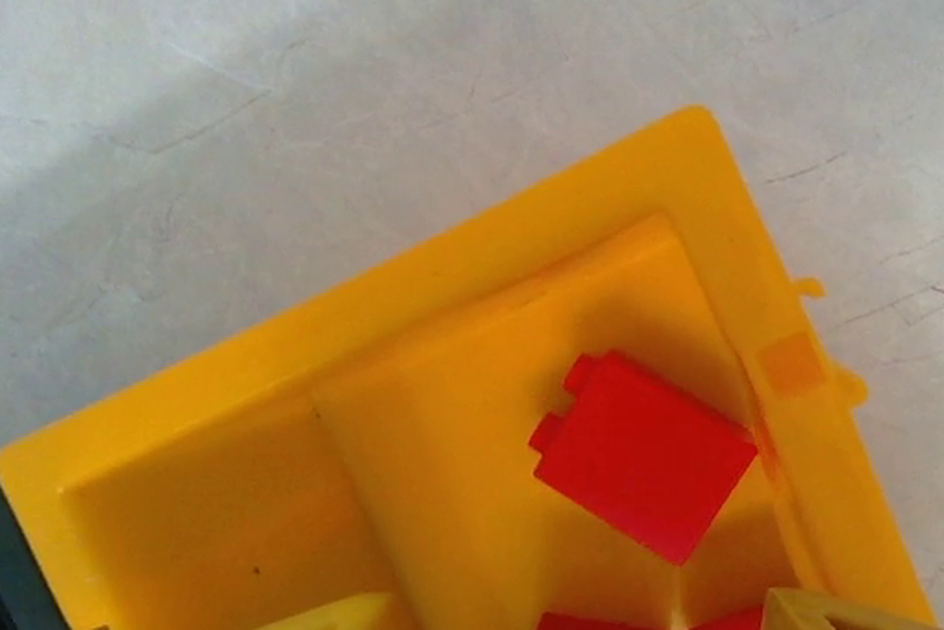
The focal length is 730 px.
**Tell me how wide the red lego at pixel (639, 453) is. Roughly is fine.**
Close to 38 mm.

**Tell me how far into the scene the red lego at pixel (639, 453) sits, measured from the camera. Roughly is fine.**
The depth is 150 mm.

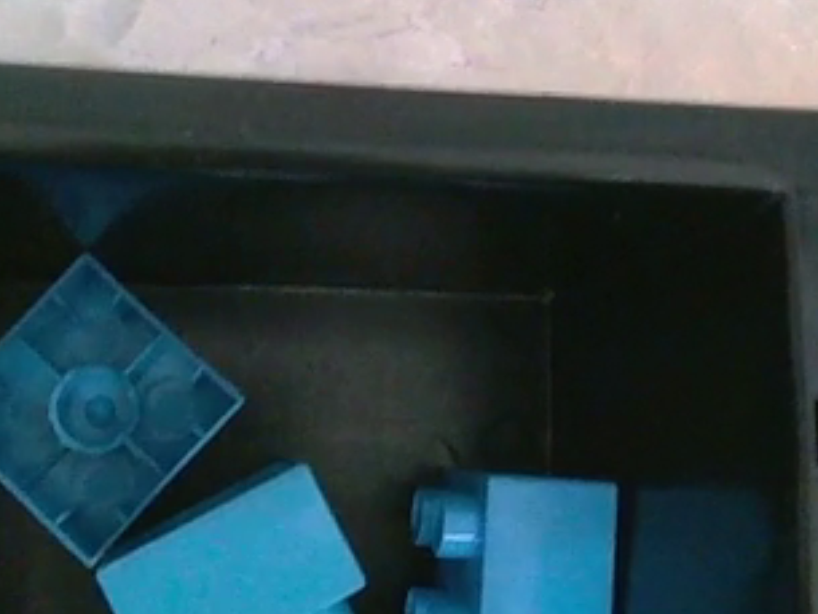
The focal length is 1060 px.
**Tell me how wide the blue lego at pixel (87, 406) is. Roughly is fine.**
Close to 31 mm.

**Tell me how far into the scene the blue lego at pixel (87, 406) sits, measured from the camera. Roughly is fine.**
The depth is 151 mm.

